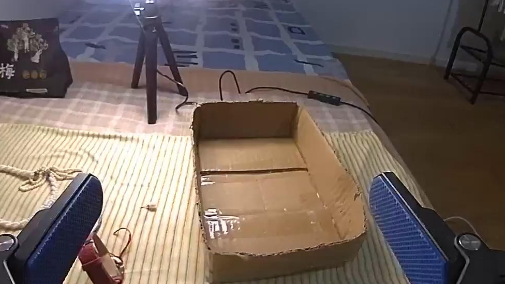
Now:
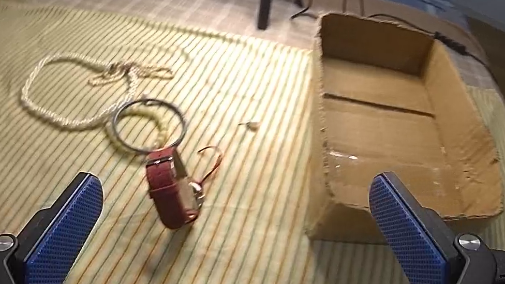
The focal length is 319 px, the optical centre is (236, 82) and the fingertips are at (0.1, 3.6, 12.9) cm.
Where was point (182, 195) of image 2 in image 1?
[106, 266]
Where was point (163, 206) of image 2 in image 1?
[94, 275]
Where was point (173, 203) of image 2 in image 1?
[101, 271]
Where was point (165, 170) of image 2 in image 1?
[90, 249]
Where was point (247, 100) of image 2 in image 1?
[145, 187]
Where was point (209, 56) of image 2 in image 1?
[110, 155]
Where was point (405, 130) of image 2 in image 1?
[282, 186]
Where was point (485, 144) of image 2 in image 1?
[348, 183]
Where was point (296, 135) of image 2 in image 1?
[187, 209]
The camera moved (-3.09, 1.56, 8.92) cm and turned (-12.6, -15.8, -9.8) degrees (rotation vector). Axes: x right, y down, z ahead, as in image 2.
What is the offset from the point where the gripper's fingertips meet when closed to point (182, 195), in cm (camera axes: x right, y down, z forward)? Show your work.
Match in image 1: (106, 266)
Lens distortion: too large to triangulate
Depth ≈ 20.9 cm
Right of the camera ≈ -3.7 cm
Down from the camera ≈ 7.8 cm
From the fingertips = (right, down, depth) − fingertips = (-3.7, 7.8, 20.9) − (0.1, 3.6, 12.9) = (-3.8, 4.2, 8.0) cm
Would the fingertips close on that exact spot? no
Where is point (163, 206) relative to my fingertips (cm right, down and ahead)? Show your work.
Match in image 1: (94, 275)
Lens distortion: too large to triangulate
Depth ≈ 19.9 cm
Right of the camera ≈ -4.9 cm
Down from the camera ≈ 8.3 cm
From the fingertips = (right, down, depth) − fingertips = (-4.9, 8.3, 19.9) − (0.1, 3.6, 12.9) = (-5.0, 4.7, 7.0) cm
Would the fingertips close on that exact spot? no
